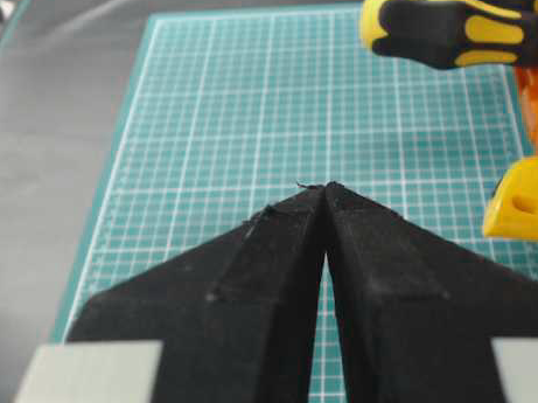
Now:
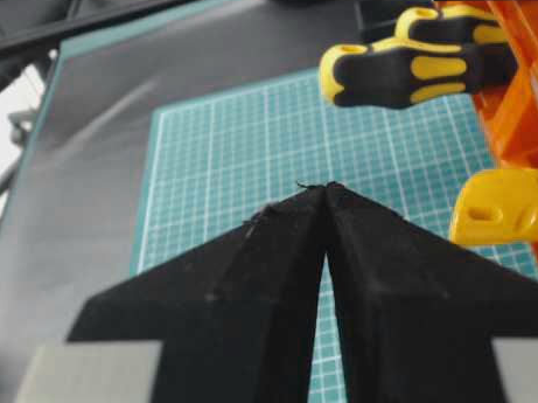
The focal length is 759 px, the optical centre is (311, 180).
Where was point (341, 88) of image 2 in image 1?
[384, 33]
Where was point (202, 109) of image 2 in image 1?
[202, 24]
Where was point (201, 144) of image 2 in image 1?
[195, 61]
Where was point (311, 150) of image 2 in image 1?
[312, 90]
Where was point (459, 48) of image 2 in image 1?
[518, 15]
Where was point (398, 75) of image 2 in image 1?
[449, 32]
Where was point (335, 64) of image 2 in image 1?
[382, 6]
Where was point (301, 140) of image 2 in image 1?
[303, 78]
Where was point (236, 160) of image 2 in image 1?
[230, 86]
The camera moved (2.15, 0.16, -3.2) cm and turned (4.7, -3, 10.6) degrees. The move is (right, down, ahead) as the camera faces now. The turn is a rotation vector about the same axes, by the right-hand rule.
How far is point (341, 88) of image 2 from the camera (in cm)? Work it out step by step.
Match in image 1: (384, 33)
Lens distortion: small
Without the rotation = (384, 33) rotated by (-4.7, 3, -10.6) degrees = (400, 81)
Parallax in x = 400 - 341 = 59 px
Pixels from centre = 400 - 311 = 89 px
Depth = (focal length * move right - pixels from centre * move ahead) / parallax = (759 * 2.15 - 89 * (-3.2)) / 59 = (1631.85 - (-284.8)) / 59 = 1916.65 / 59 = 32.5 cm
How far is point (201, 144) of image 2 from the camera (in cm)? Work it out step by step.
Match in image 1: (195, 61)
Lens distortion: small
Without the rotation = (195, 61) rotated by (-4.7, 3, -10.6) degrees = (222, 144)
Parallax in x = 222 - 201 = 21 px
Pixels from centre = 222 - 311 = -89 px
Depth = (focal length * move right - pixels from centre * move ahead) / parallax = (759 * 2.15 - (-89) * (-3.2)) / 21 = (1631.85 - 284.8) / 21 = 1347.05 / 21 = 64.1 cm
